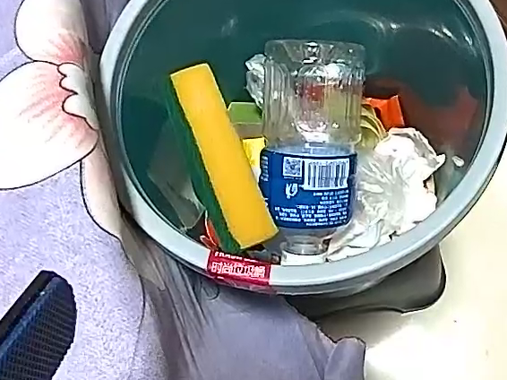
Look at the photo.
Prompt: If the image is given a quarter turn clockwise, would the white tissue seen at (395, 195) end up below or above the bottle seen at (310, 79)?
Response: below

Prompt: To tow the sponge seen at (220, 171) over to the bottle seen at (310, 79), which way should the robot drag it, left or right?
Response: right

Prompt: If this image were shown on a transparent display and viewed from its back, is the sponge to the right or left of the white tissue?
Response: right

